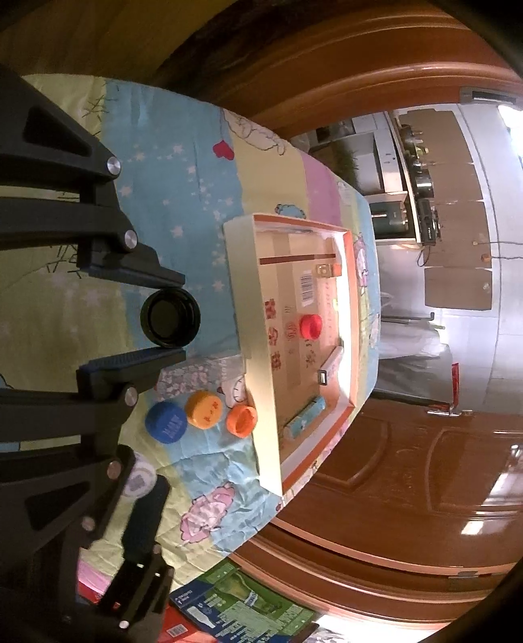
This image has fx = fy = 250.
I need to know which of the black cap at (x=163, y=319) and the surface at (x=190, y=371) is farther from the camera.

the surface at (x=190, y=371)

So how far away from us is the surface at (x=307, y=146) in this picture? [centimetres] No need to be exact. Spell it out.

one hundred six centimetres

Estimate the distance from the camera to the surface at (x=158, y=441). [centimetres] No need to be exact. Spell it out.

sixteen centimetres

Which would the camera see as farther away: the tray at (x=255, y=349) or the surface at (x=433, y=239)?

the surface at (x=433, y=239)

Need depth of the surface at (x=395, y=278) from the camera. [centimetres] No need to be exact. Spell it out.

one hundred seventy-eight centimetres

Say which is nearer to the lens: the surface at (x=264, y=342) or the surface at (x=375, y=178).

the surface at (x=264, y=342)

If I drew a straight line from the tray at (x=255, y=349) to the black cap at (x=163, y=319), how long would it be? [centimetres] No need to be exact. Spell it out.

ten centimetres

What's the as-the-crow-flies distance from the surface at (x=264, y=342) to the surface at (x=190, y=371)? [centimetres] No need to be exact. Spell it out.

six centimetres

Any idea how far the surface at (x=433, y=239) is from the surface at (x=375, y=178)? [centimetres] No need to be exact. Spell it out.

sixty-six centimetres

